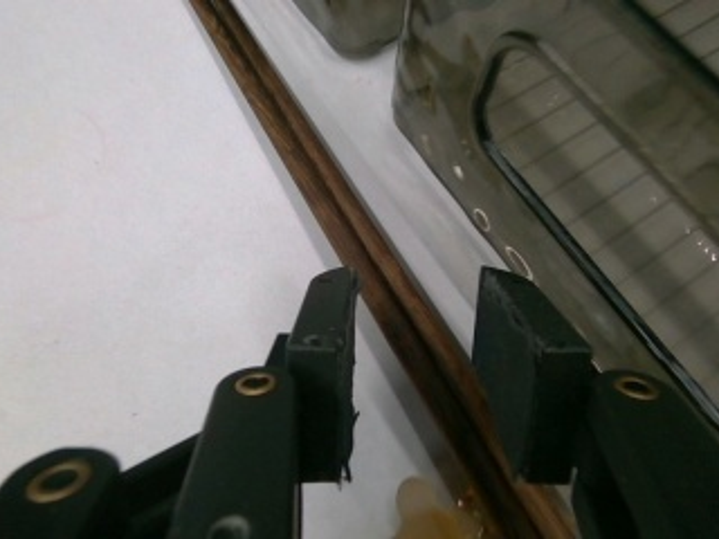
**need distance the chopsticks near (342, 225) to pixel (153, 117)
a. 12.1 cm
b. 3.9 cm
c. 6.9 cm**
c

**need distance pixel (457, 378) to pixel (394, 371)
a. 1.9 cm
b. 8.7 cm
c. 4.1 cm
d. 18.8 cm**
a

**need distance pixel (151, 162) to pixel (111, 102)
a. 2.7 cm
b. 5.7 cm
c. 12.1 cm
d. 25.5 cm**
a

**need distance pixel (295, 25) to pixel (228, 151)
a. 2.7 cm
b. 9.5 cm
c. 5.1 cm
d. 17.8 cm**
c

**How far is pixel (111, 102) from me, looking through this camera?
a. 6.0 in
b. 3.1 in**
a

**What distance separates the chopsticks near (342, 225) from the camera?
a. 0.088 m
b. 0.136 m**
b

